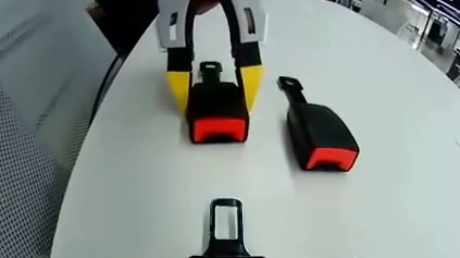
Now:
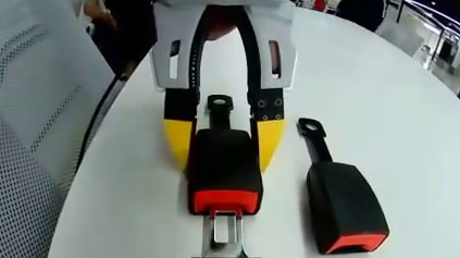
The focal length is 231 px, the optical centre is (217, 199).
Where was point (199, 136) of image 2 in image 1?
[195, 87]
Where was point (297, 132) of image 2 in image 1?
[277, 87]
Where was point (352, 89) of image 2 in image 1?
[330, 58]
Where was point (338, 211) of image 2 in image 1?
[312, 133]
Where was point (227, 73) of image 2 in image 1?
[216, 46]
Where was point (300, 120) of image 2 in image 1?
[280, 78]
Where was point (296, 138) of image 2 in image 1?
[277, 92]
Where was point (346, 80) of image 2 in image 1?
[325, 50]
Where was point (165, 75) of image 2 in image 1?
[167, 39]
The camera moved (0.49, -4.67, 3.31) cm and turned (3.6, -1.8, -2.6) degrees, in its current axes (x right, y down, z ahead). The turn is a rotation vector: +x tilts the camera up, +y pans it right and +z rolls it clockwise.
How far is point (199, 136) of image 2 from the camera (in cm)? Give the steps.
In image 1: (195, 87)
Lens distortion: too large to triangulate
Depth by eye ≈ 17.5 cm
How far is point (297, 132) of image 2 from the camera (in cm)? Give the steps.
In image 1: (277, 87)
Lens distortion: too large to triangulate
Depth by eye ≈ 22.9 cm
